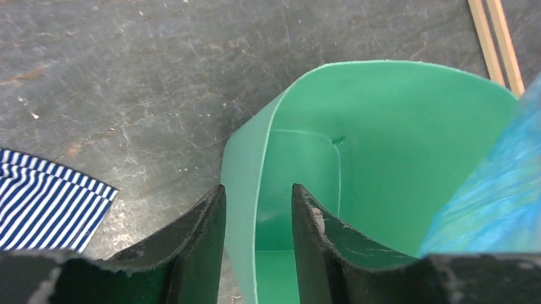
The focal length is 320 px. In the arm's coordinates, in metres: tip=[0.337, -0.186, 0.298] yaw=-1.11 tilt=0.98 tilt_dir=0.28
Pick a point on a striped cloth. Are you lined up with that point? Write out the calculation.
Striped cloth: at (37, 205)
Going straight down, the gripper lands at: (205, 181)
Error right in the picture ≈ -0.192 m
Error up in the picture ≈ -0.024 m
Picture right, in the arm's axes = (cos(yaw), sin(yaw)) = (cos(-1.11), sin(-1.11)) = (0.445, -0.896)
Picture up, in the arm's axes = (-sin(yaw), cos(yaw)) = (0.896, 0.445)
Move = error right × picture right + error up × picture up = -0.192 × (0.445, -0.896) + (-0.024) × (0.896, 0.445) = (-0.107, 0.161) m
Target = tip + move = (0.337, -0.186) + (-0.107, 0.161) = (0.230, -0.025) m
Distance to move = √((-0.107)² + 0.161²) = 0.193 m
Lined up (within 0.02 m)? 0.193 ≥ 0.02, so no
